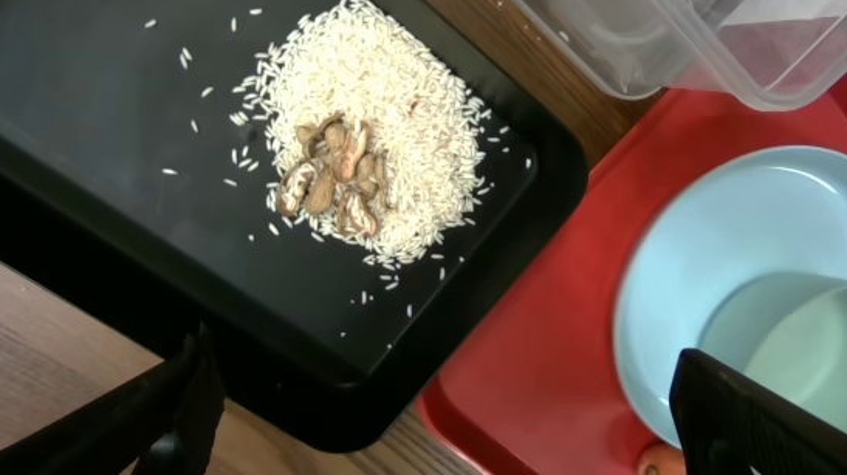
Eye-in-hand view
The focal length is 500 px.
> Side offset from my fingertips to the black tray seen at (x=76, y=102)?
(A) right 165 millimeters
(B) left 165 millimeters
(B) left 165 millimeters
> Let me know the depth of the black tray seen at (x=76, y=102).
(A) 93 millimeters
(B) 223 millimeters
(C) 144 millimeters
(D) 344 millimeters
(B) 223 millimeters
> For the gripper to line up with the black tray seen at (x=76, y=102), what vertical move in the gripper frame is needed?
Up 12 millimeters
